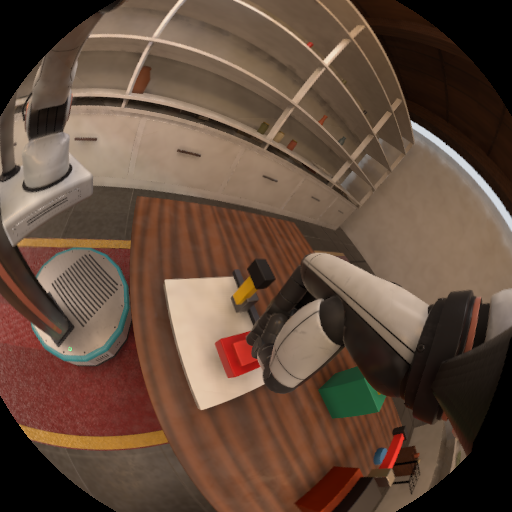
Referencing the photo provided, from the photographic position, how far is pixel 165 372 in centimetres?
21.2

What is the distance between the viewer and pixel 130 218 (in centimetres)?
126.7

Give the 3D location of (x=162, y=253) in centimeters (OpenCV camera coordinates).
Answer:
(-21.0, -0.6, 35.7)

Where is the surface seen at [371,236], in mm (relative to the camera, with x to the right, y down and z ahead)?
(3178, -537, 4093)

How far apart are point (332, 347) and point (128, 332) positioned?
3.368ft

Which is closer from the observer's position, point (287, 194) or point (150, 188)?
point (150, 188)

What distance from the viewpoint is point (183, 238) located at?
16.47 inches

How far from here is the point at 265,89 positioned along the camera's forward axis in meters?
1.267

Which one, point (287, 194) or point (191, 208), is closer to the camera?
point (191, 208)

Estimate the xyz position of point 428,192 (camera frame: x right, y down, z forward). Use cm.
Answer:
(434.2, -159.8, 267.5)

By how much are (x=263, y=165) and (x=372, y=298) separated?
2.229m

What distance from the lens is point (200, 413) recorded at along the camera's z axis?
191 millimetres

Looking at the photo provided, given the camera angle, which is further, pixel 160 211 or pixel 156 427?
pixel 156 427

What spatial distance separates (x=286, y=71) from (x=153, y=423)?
3765 millimetres

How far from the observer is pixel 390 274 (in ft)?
11.951

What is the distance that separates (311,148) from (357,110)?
1340 mm

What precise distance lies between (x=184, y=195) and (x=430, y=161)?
5700 millimetres

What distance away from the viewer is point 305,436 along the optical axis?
0.717 ft

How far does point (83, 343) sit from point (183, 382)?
0.677 meters

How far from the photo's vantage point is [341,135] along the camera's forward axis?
2.738m

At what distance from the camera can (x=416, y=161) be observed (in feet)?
9.115

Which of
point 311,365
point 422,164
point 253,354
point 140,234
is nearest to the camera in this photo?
point 311,365

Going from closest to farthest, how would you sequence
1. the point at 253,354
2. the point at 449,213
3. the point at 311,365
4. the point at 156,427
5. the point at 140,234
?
the point at 311,365 → the point at 253,354 → the point at 140,234 → the point at 156,427 → the point at 449,213
